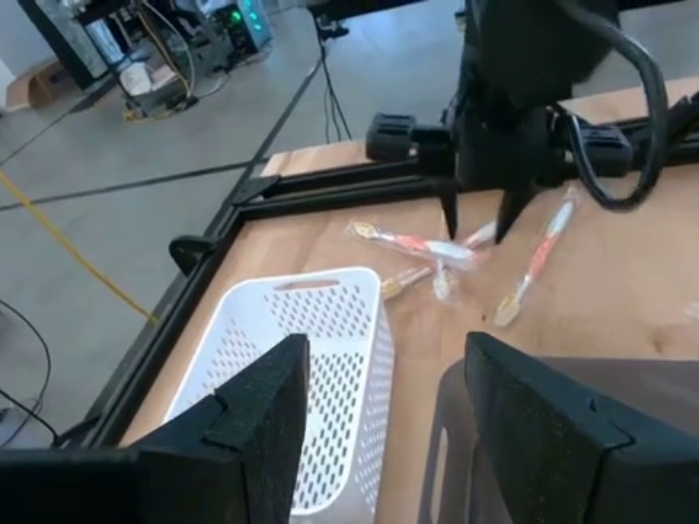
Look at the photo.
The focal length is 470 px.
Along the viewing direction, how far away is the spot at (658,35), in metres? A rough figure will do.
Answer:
Its depth is about 2.31 metres.
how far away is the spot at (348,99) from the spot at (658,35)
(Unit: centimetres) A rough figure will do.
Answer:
It's about 162 centimetres.
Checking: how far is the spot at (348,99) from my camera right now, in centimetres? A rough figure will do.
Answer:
The spot at (348,99) sits about 287 centimetres away.
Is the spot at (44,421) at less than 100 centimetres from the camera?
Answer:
No
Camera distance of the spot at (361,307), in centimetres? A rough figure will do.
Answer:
Estimated at 40 centimetres.
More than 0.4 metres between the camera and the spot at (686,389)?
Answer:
No
